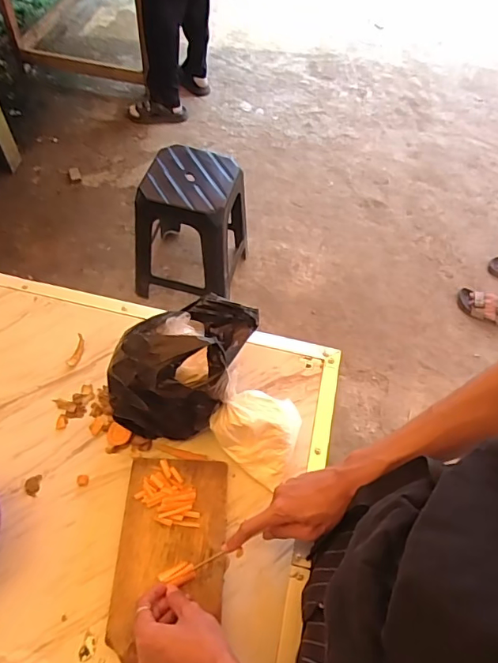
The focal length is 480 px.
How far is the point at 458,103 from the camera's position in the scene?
249.2 cm

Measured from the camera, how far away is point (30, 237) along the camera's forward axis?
180.9 cm

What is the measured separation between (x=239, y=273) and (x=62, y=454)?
1156 mm

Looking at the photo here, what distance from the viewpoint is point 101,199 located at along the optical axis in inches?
76.60

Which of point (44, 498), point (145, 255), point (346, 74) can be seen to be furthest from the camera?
point (346, 74)

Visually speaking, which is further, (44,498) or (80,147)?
(80,147)

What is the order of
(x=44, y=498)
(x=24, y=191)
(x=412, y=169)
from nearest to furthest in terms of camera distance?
(x=44, y=498)
(x=24, y=191)
(x=412, y=169)

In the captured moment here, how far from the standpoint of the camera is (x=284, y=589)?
0.60 meters

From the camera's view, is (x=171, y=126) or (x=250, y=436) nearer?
(x=250, y=436)

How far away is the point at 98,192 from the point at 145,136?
37.9cm

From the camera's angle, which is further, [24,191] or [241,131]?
[241,131]

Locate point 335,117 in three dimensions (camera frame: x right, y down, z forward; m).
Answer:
(0.421, -1.041, 2.330)

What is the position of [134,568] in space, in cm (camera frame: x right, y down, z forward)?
(-14.2, 29.6, 59.6)

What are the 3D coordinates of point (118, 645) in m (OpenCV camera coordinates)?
(-0.151, 0.364, 0.554)

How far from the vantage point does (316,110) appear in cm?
234.2

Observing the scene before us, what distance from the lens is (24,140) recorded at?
2130 mm

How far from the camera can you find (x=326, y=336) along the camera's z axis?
1.68 metres

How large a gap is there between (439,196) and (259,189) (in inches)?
31.30

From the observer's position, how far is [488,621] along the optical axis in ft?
0.81

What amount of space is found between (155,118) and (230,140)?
354 millimetres

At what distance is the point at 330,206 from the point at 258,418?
1555mm

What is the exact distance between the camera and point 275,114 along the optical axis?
2301mm

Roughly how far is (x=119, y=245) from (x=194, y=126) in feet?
2.52
